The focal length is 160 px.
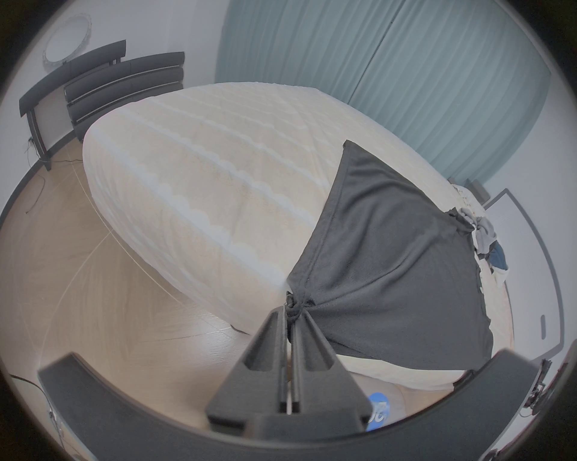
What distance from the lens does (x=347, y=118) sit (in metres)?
0.563

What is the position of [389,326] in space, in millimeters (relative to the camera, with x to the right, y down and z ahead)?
(112, 105, 136)

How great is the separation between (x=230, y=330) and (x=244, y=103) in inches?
26.19

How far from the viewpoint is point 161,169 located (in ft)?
0.485

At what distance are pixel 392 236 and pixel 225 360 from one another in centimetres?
55.2

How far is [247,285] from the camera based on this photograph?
134 millimetres

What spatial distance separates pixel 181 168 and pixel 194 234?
0.296 feet

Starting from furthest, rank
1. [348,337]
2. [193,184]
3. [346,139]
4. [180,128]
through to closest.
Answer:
[346,139] → [180,128] → [193,184] → [348,337]

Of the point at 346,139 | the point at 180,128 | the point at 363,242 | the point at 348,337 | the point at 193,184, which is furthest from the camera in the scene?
the point at 346,139

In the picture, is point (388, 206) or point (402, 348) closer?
point (402, 348)

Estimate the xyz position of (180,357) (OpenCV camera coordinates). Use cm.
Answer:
(-32.5, 38.4, 33.5)

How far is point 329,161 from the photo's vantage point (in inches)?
10.45

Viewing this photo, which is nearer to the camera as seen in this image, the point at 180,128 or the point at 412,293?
the point at 412,293

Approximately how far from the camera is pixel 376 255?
17.3 centimetres

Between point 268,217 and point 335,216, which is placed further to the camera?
point 335,216

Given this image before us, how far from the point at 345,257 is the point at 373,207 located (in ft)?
0.362

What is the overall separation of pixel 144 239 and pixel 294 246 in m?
0.198

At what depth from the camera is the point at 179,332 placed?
0.372 m

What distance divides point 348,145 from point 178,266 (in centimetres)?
39.1

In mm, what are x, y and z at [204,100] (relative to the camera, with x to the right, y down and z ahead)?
(-205, -325, 287)

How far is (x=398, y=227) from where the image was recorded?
0.216m

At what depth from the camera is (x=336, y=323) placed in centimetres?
12.6

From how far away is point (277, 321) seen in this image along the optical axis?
0.240 feet
